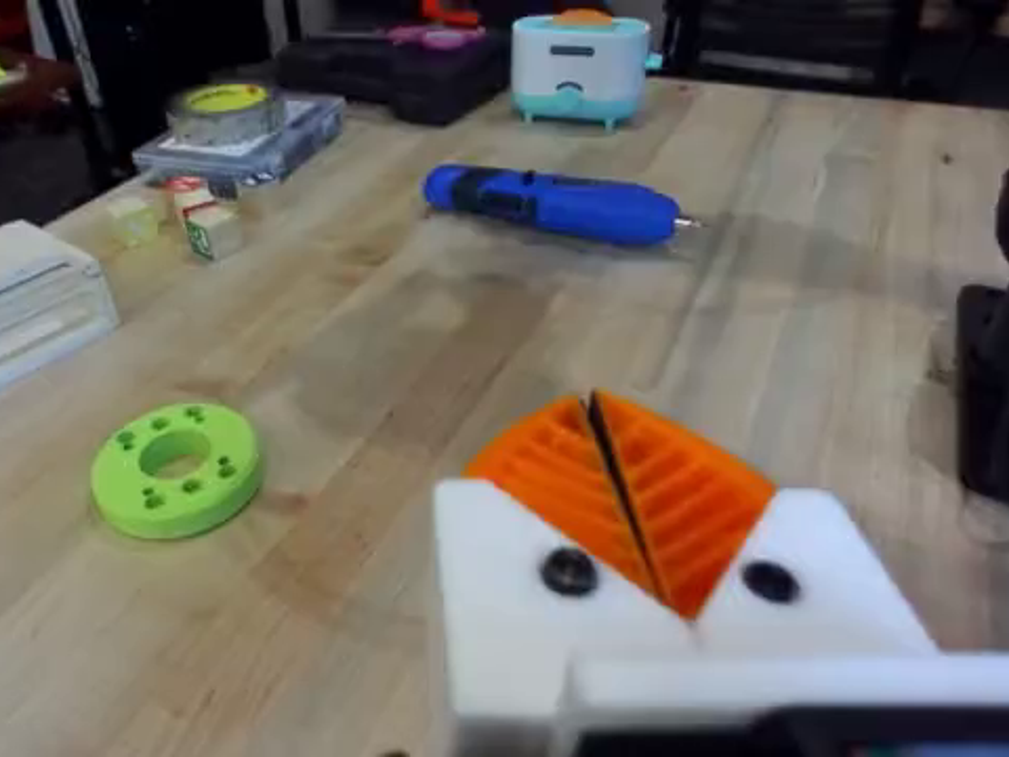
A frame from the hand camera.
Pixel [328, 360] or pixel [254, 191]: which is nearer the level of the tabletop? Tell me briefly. Pixel [328, 360] is lower.
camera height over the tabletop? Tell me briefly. The camera is at 291 mm.
